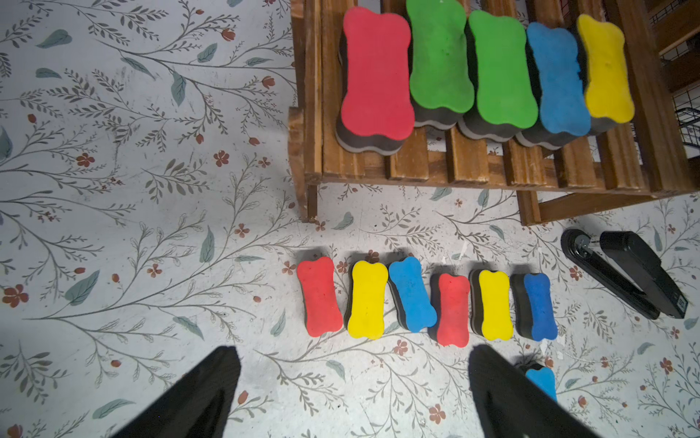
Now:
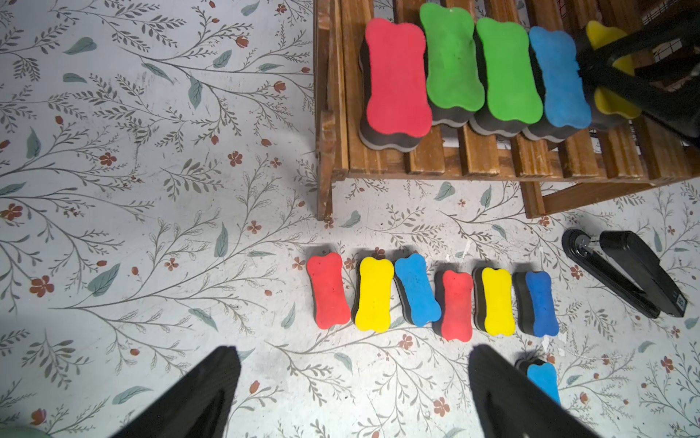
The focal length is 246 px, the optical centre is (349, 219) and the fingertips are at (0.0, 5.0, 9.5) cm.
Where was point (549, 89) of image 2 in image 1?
[546, 91]
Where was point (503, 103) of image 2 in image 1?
[494, 105]
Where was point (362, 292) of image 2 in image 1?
[355, 297]
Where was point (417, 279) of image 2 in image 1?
[412, 283]
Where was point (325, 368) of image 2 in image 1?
[316, 376]
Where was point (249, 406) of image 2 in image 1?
[238, 417]
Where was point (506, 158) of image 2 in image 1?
[497, 164]
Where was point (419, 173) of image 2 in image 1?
[400, 179]
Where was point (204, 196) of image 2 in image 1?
[188, 198]
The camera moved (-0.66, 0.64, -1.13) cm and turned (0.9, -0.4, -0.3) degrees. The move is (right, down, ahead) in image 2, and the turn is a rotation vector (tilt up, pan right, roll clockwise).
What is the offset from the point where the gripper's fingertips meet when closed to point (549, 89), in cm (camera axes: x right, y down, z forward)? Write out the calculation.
Match in image 1: (546, 91)
Lens distortion: small
Corrected for the turn = (546, 91) rotated by (-0.9, 0.4, 0.3) degrees = (548, 96)
Shift in y = 96 − 89 = 7 px, too small to triangulate
Depth ≈ 15.9 cm
Right of the camera ≈ 13.0 cm
Down from the camera ≈ -7.9 cm
From the fingertips = (right, down, depth) − fingertips = (13.0, -7.9, 15.9) − (0.0, 5.0, 9.5) = (13.0, -12.9, 6.4) cm
If I closed now, would that point be between the fingertips? no
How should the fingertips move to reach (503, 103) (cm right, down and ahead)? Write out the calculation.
Match in image 1: (494, 105)
Lens distortion: small
Corrected for the turn = (494, 105) rotated by (-0.9, 0.4, 0.3) degrees = (496, 110)
Shift in x = 496 − 503 = -7 px, too small to triangulate
Depth ≈ 15.0 cm
Right of the camera ≈ 9.4 cm
Down from the camera ≈ -6.6 cm
From the fingertips = (right, down, depth) − fingertips = (9.4, -6.6, 15.0) − (0.0, 5.0, 9.5) = (9.4, -11.6, 5.5) cm
If I closed now, would that point be between the fingertips? no
